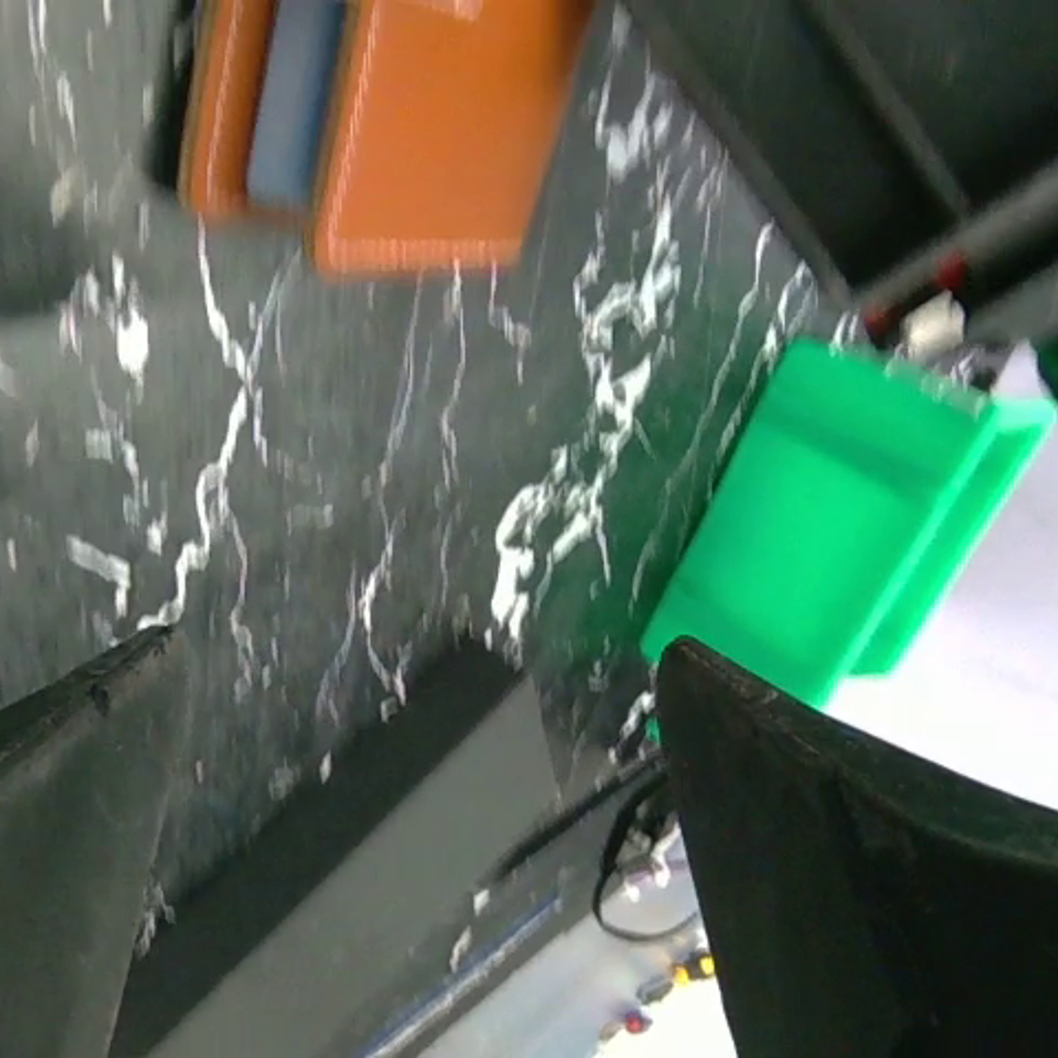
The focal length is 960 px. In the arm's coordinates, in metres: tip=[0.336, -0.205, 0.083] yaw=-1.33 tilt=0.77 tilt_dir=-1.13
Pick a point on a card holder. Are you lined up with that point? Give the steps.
Card holder: at (375, 104)
Spot straight below the gripper: (182, 461)
Error right in the image ≈ 0.030 m
Error up in the image ≈ 0.066 m
Image right, in the arm's axes = (cos(yaw), sin(yaw)) = (cos(-1.33), sin(-1.33)) = (0.238, -0.971)
Image up, in the arm's axes = (-sin(yaw), cos(yaw)) = (0.971, 0.238)
Move = error right * image right + error up * image up = 0.030 * (0.238, -0.971) + 0.066 * (0.971, 0.238) = (0.071, -0.013) m
Goal = tip + move = (0.336, -0.205) + (0.071, -0.013) = (0.407, -0.218) m
Length of the move = sqrt(0.071^2 + (-0.013)^2) = 0.072 m
Lined up (within 0.02 m)? 0.072 >= 0.02, so no
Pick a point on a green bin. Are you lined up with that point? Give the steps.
Green bin: at (880, 457)
Spot straight below the gripper: (182, 461)
Error right in the image ≈ 0.234 m
Error up in the image ≈ -0.091 m
Image right, in the arm's axes = (cos(yaw), sin(yaw)) = (cos(-1.33), sin(-1.33)) = (0.238, -0.971)
Image up, in the arm's axes = (-sin(yaw), cos(yaw)) = (0.971, 0.238)
Move = error right * image right + error up * image up = 0.234 * (0.238, -0.971) + (-0.091) * (0.971, 0.238) = (-0.033, -0.249) m
Goal = tip + move = (0.336, -0.205) + (-0.033, -0.249) = (0.303, -0.454) m
Length of the move = sqrt((-0.033)^2 + (-0.249)^2) = 0.251 m
Lined up (within 0.02 m)? 0.251 >= 0.02, so no
